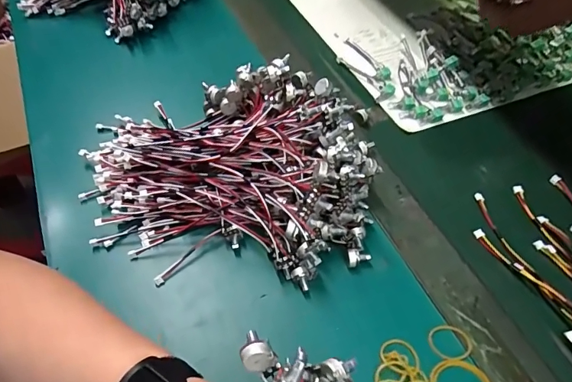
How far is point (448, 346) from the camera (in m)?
0.337
